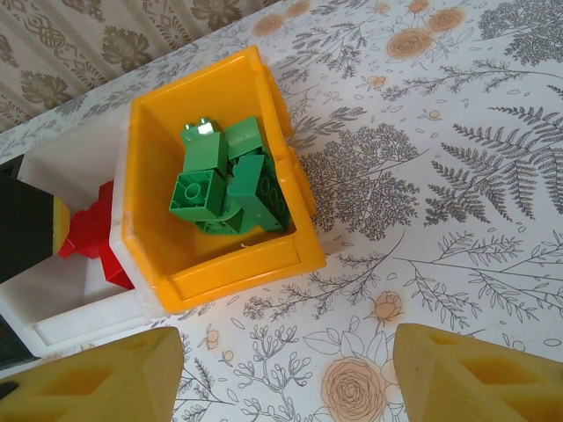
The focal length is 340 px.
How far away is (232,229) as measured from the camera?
0.28m

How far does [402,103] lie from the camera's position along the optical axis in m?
0.30

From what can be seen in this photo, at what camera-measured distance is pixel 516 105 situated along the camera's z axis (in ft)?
0.85

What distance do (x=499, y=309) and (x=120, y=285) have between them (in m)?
0.28

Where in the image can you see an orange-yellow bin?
(238, 265)

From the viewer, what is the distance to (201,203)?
253 mm

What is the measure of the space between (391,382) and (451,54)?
0.28m

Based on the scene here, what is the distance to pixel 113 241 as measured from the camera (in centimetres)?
22.6

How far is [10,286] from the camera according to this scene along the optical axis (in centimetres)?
25.9

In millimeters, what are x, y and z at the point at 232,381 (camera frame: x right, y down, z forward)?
(-36, 118, 236)

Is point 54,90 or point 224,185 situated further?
point 54,90

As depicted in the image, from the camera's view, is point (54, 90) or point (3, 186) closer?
point (3, 186)

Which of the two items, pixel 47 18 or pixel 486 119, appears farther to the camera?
pixel 47 18

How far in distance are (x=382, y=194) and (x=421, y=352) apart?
0.20 meters

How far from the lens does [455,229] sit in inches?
9.18

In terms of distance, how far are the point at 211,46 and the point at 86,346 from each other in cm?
37.1

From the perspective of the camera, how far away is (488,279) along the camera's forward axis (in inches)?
8.35

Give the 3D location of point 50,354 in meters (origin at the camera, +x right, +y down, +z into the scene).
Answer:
(-0.185, 0.114, 0.268)
